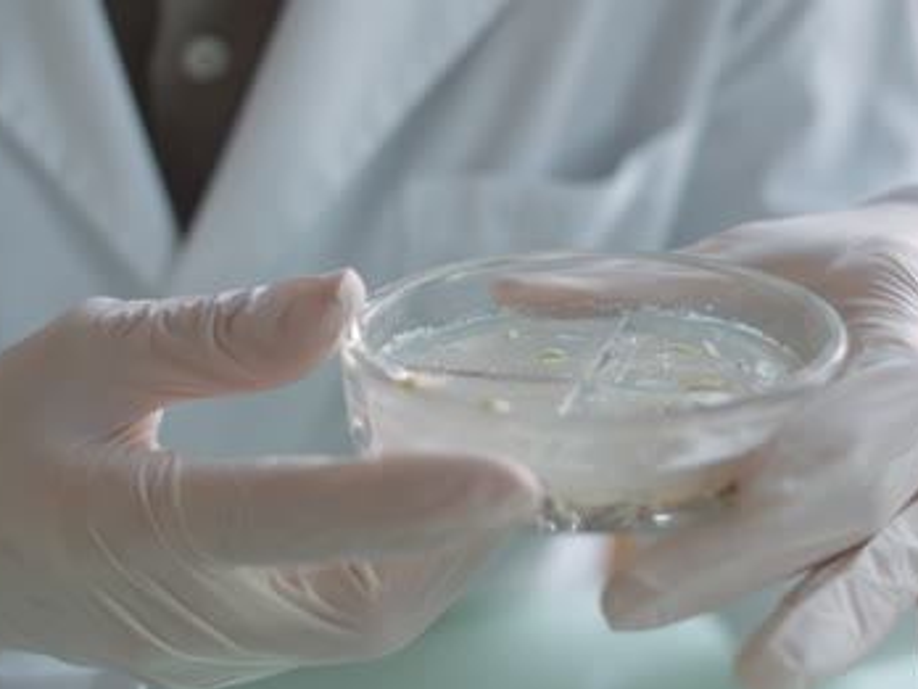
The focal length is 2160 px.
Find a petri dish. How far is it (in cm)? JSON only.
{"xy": [589, 373], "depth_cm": 42.1}
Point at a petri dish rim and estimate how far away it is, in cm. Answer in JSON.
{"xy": [610, 421], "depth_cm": 37.6}
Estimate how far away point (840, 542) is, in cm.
42.6
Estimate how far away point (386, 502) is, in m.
0.389
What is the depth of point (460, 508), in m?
0.382
